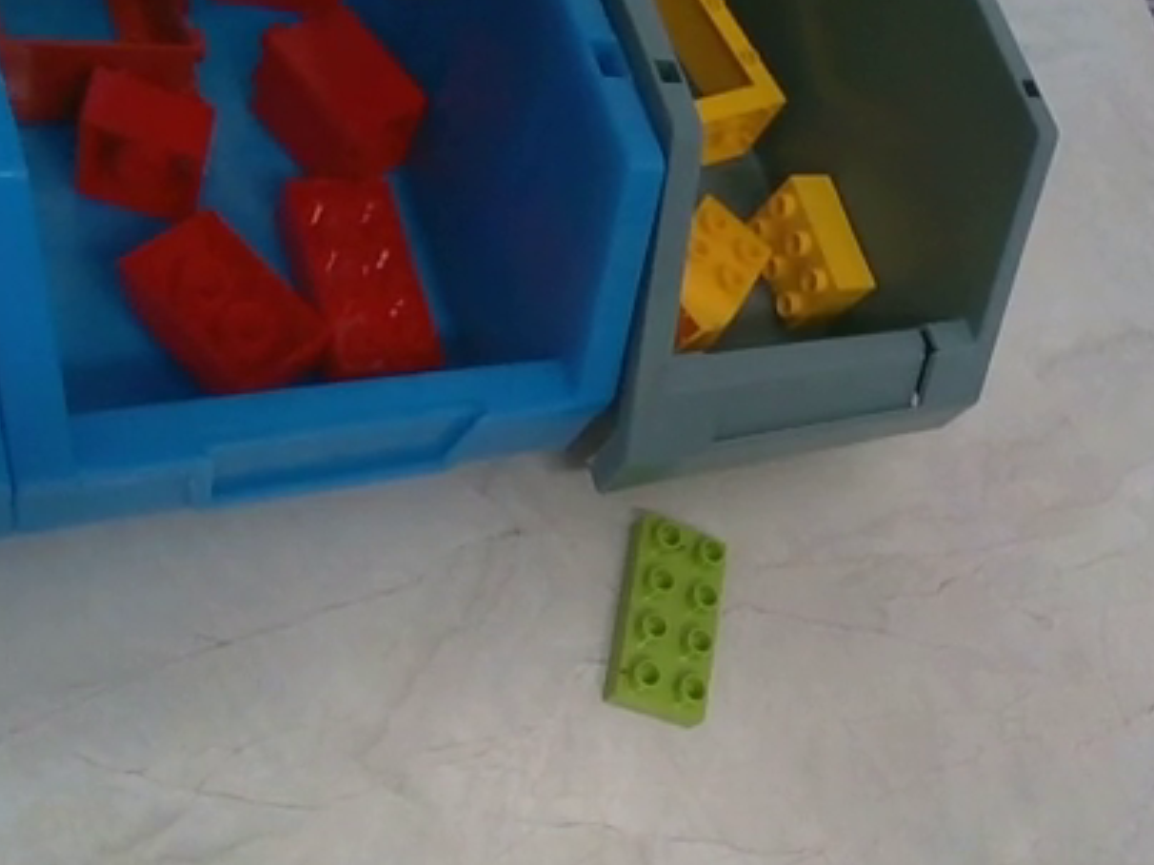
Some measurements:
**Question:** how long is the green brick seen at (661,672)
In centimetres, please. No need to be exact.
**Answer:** around 6 centimetres

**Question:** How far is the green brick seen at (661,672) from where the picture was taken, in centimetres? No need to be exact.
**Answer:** around 34 centimetres

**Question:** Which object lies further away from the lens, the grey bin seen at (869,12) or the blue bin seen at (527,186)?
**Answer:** the grey bin

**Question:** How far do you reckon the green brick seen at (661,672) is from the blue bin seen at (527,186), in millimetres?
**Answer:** around 146 millimetres

